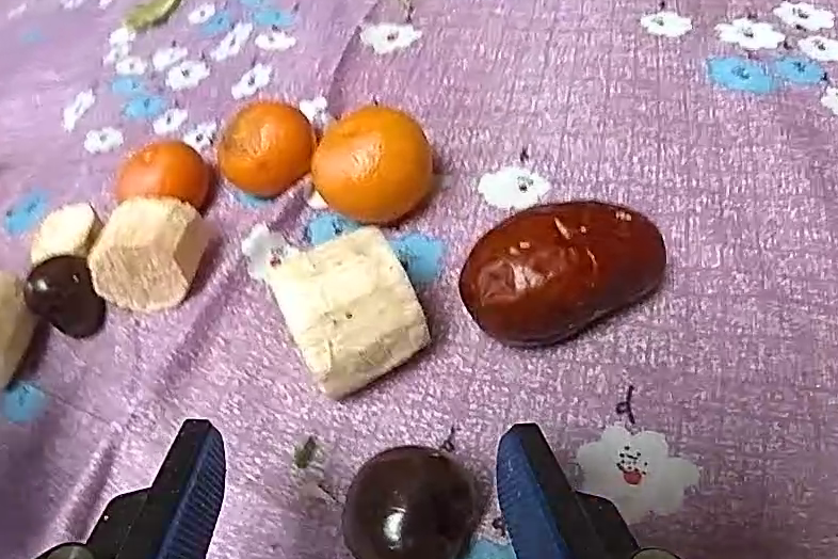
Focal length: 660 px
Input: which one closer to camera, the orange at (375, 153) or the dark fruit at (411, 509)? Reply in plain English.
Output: Of the orange at (375, 153) and the dark fruit at (411, 509), the one in front from the camera's view is the dark fruit.
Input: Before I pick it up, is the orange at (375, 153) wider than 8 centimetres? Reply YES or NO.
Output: NO
